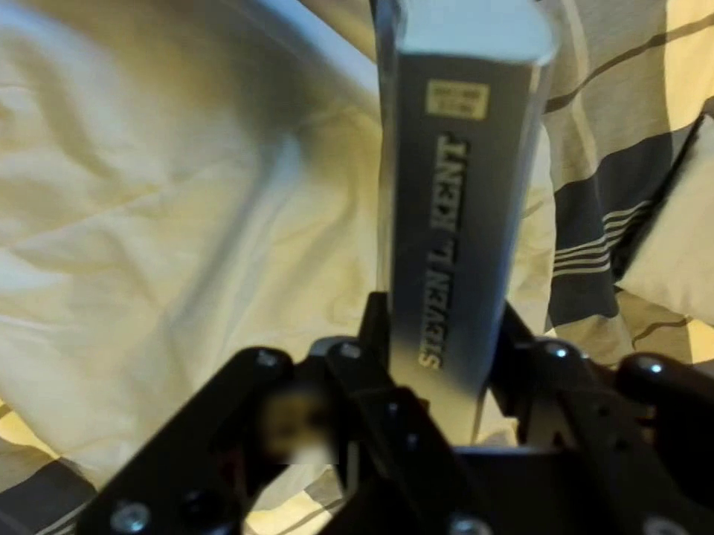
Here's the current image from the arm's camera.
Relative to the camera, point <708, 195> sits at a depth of 49.9 cm.
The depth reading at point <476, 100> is 9.4 cm.
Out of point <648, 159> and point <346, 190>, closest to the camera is point <346, 190>.
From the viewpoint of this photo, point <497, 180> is 10.3 cm away.
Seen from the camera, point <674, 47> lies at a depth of 43.3 cm.
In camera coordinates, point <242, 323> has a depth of 45.2 cm.
